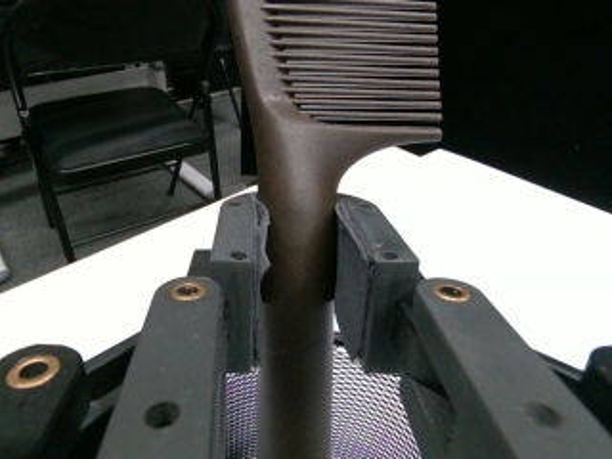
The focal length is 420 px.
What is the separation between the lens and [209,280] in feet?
0.248

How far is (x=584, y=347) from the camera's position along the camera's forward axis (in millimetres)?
296

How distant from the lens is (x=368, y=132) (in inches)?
4.15

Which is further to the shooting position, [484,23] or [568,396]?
[484,23]

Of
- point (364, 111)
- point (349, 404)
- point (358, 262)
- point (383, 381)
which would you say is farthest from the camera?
point (349, 404)

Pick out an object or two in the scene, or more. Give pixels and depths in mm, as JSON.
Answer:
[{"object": "dark brown comb", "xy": [297, 192], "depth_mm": 100}]

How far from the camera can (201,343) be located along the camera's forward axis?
60mm

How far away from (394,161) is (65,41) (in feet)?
2.249

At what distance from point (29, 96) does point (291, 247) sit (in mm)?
1451

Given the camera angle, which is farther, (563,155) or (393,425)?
(563,155)

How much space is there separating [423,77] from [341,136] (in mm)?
29

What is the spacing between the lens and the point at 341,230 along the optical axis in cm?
9.9

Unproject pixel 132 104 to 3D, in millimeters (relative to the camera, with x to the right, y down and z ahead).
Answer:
(-482, -349, 1113)

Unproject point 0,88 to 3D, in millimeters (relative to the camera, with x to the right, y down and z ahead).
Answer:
(-1120, -518, 1417)

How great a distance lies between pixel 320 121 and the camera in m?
0.104

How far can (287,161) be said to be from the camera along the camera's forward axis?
0.100m

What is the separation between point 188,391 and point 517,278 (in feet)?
1.141

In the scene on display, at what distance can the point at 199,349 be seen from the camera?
5.9 cm
